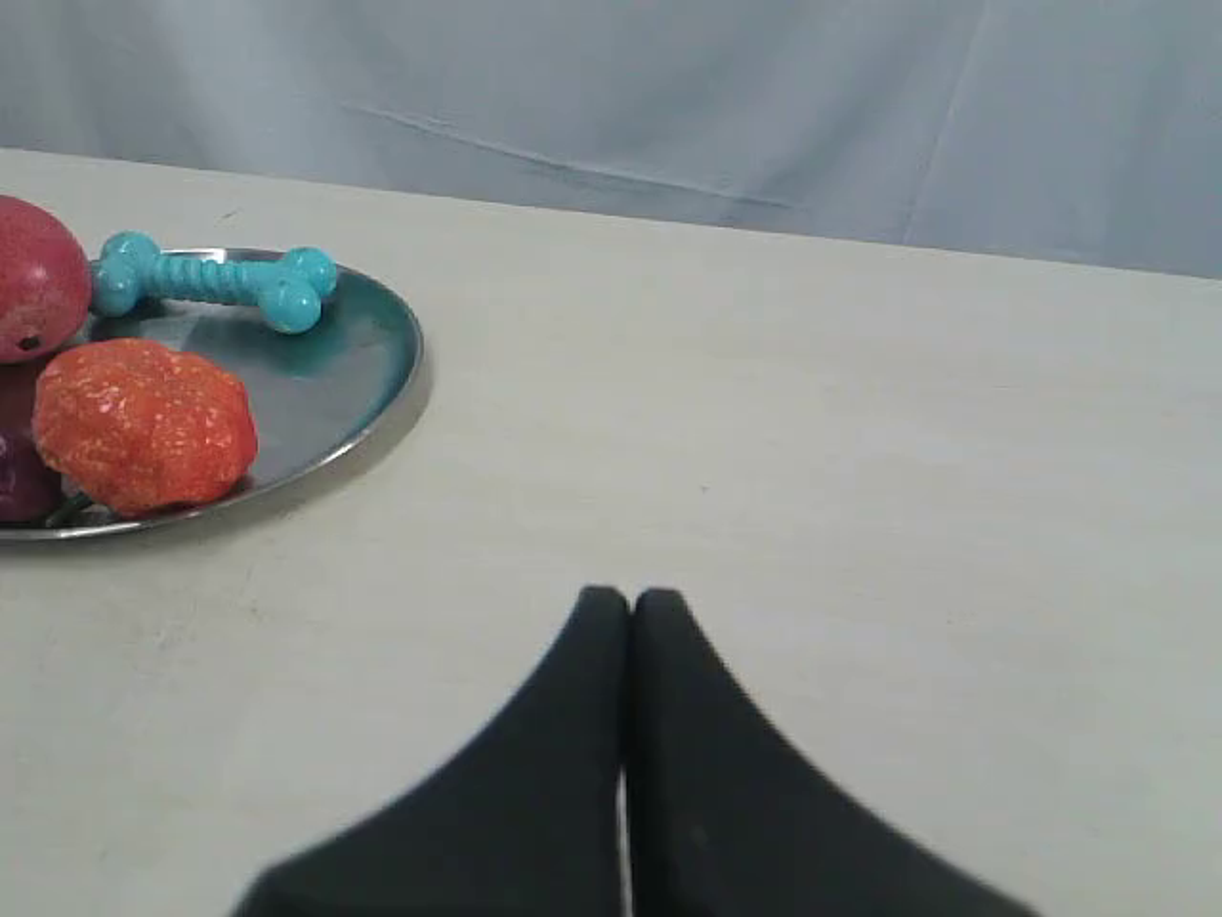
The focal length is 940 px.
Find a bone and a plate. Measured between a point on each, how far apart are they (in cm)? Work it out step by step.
Bone: at (216, 281), depth: about 51.3 cm
Plate: at (373, 373), depth: about 47.5 cm
Offset across the image: about 10.7 cm
Depth offset = 51.3 - 47.5 = 3.8 cm
Straight-line distance = sqrt(offset across the image^2 + depth offset^2) = sqrt(10.7^2 + 3.8^2) = 11.4 cm
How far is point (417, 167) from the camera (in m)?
1.021
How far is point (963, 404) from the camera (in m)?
0.485
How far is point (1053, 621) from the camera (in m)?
0.361
